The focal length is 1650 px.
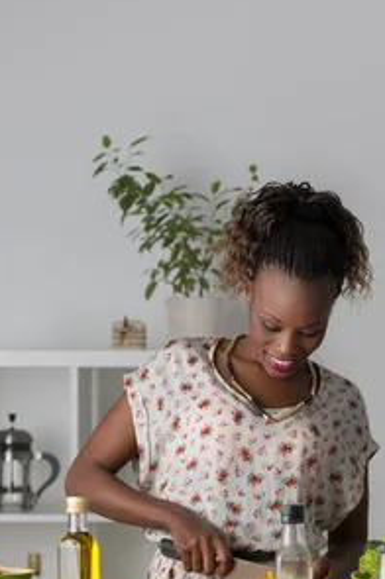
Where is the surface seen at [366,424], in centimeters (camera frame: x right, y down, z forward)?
(31, 24, 290)

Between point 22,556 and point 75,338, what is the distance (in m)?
0.61

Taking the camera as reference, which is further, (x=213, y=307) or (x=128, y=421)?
(x=213, y=307)

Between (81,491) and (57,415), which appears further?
(57,415)

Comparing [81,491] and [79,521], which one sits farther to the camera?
[81,491]

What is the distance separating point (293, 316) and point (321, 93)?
193cm

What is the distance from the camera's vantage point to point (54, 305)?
452 cm

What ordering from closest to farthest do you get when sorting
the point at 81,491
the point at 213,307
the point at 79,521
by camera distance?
the point at 79,521 < the point at 81,491 < the point at 213,307

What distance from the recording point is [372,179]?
4472 mm

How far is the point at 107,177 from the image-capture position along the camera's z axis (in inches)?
177

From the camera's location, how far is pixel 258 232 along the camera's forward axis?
275cm

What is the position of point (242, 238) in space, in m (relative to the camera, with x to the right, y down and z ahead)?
(0.08, -0.09, 2.78)

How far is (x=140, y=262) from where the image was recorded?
4.51 meters

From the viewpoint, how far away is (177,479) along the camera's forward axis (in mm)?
2772

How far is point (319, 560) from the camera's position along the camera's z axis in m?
2.62

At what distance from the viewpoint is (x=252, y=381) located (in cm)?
281

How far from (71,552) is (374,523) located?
7.70ft

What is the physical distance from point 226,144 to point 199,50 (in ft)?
0.91

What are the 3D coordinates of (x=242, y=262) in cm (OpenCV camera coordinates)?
(8, -5, 277)

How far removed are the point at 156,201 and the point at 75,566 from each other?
7.39 feet

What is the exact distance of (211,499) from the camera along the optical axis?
271 cm

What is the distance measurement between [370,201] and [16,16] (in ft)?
3.63

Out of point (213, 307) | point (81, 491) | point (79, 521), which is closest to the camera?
point (79, 521)
